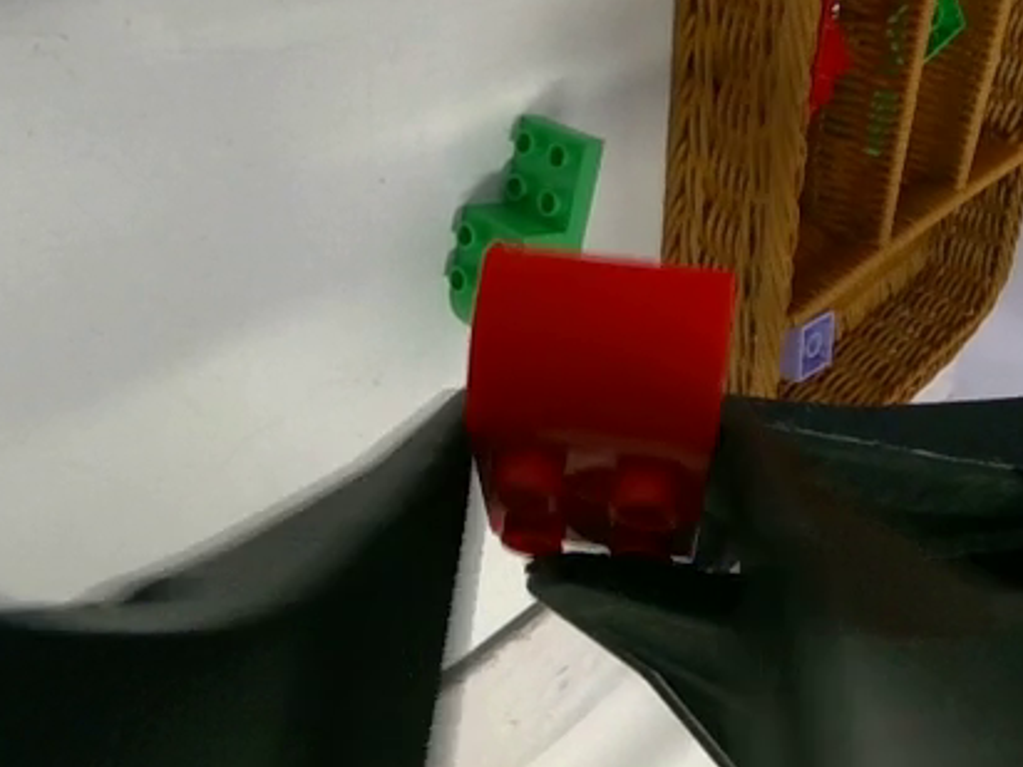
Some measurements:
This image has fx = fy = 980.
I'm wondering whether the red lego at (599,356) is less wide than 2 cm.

No

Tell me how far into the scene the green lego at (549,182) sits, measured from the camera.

About 32.6 cm

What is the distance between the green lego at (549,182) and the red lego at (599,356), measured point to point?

About 21.1 cm

